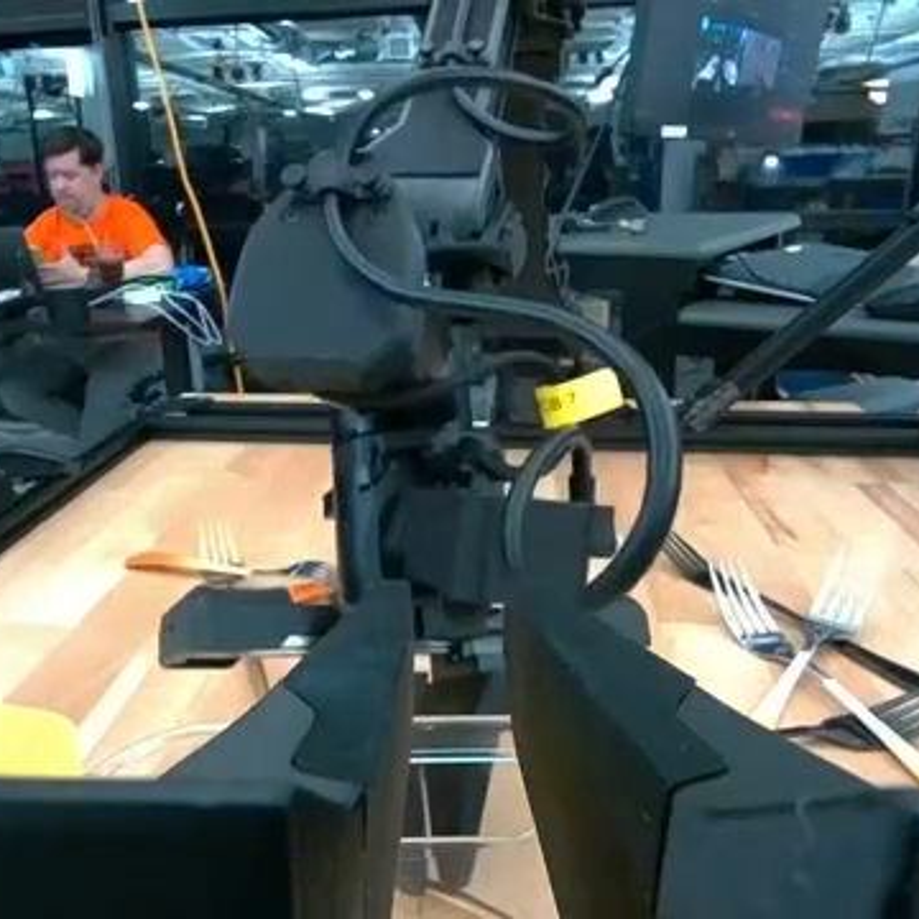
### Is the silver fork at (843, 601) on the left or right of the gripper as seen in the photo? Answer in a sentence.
The side of the gripper that the silver fork at (843, 601) is on is the right.

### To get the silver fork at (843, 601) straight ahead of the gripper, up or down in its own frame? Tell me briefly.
The gripper should go down.

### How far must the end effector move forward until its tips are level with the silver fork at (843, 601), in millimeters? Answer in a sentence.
Along where the gripper points, the separation between its tips and the silver fork at (843, 601) is 320 mm.

